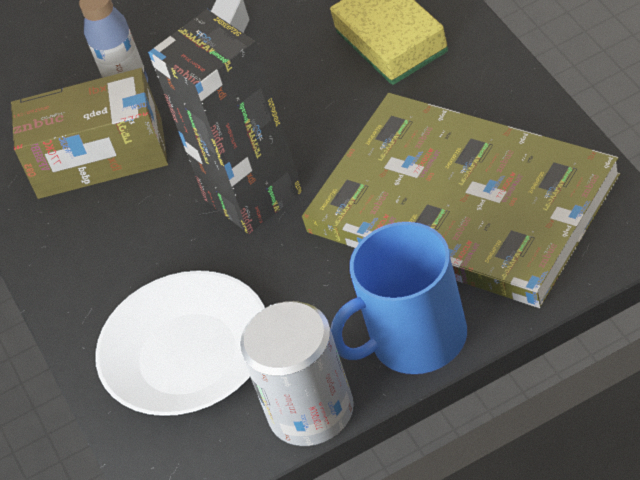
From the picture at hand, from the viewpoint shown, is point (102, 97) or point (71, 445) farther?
point (71, 445)

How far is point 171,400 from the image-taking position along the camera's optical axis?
5.405 feet

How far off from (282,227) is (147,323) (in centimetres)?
15.6

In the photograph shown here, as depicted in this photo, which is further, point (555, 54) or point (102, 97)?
point (555, 54)

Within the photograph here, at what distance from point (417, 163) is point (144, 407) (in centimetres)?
33.9

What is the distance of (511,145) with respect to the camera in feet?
5.70

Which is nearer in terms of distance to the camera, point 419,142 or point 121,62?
point 419,142

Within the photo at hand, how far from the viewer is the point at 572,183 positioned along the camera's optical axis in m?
1.69

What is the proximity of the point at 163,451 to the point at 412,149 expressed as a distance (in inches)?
14.44

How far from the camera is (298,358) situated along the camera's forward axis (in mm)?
1520

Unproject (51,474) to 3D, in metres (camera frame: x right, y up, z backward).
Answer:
(-0.392, -0.343, -2.795)

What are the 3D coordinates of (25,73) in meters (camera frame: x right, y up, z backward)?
(-0.303, 0.171, -1.969)

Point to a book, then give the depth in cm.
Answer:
[468, 193], 171.1 cm

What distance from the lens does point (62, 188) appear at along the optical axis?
184.3cm

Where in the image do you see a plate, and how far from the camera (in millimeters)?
(177,343), 1693 millimeters

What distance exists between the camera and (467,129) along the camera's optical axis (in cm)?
176.1

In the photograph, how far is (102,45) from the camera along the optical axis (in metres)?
1.86

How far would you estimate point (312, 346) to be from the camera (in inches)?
60.04

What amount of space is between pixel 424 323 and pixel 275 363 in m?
0.14
